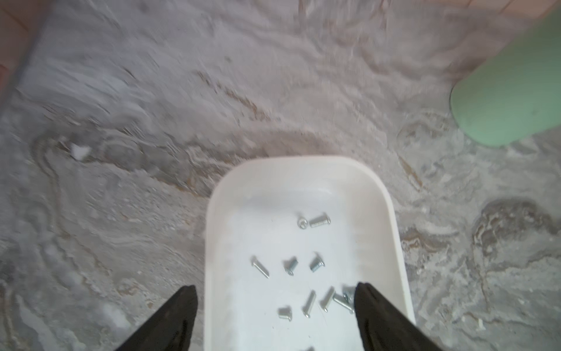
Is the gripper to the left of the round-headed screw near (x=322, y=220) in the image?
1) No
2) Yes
2)
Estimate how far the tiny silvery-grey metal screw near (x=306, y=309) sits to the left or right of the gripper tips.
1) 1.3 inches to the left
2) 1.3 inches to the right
2)
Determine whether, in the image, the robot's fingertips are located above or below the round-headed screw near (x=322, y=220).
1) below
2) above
1)
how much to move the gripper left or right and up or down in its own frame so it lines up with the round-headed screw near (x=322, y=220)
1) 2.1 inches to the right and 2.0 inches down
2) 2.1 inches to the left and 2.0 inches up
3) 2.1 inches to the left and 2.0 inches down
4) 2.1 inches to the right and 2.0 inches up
1)
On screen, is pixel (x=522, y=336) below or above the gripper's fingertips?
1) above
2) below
2)
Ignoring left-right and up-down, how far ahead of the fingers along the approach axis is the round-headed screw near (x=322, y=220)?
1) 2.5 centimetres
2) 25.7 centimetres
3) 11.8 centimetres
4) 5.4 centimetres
3)
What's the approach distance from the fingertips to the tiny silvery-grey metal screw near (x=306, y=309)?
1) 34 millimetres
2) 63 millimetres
2)
